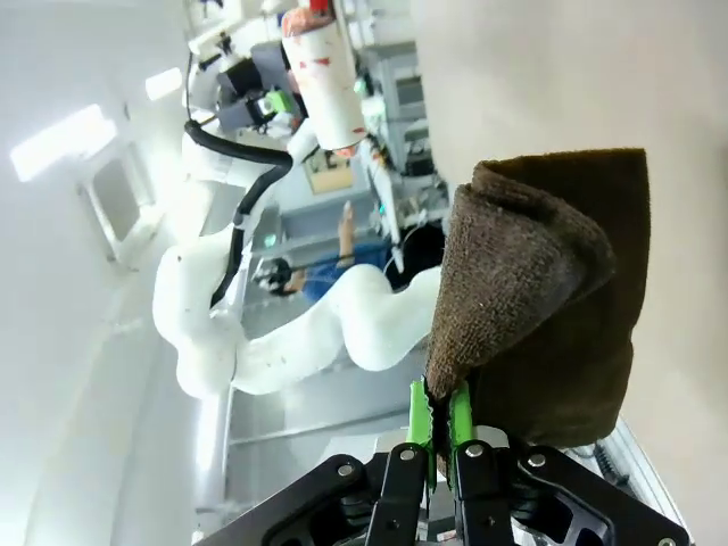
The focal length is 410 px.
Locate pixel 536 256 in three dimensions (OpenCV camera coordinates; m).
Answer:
(0.049, -0.008, 0.106)

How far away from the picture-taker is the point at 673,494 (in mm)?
233

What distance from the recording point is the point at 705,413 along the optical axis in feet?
0.66

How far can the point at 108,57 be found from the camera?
252.5 centimetres

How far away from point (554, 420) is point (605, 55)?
253 mm

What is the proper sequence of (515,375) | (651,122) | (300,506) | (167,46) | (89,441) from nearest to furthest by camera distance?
(300,506) < (515,375) < (651,122) < (89,441) < (167,46)

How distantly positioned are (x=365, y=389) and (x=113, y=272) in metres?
2.09

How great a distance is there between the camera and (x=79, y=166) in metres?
2.12

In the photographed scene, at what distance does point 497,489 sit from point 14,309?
206.7 centimetres

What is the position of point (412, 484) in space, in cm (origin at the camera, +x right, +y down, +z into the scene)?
(1.2, 4.6, 8.7)

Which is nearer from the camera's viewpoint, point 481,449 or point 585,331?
point 481,449

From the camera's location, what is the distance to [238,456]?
290.4 centimetres

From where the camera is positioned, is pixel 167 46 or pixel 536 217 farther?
pixel 167 46

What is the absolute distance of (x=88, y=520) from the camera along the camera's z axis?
1.43 m

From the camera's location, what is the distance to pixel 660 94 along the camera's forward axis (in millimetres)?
188

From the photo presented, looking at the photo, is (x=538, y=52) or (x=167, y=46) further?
(x=167, y=46)

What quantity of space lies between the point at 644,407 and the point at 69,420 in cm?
217.7

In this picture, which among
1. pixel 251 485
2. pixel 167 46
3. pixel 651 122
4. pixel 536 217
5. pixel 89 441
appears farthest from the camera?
pixel 167 46

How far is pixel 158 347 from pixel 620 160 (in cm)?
301.6

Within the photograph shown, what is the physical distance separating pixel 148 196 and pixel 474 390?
345.4cm

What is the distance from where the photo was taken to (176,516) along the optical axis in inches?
85.46

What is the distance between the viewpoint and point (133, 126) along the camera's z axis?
2894 millimetres

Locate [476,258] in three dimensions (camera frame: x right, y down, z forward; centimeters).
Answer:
(3.5, -0.8, 11.9)
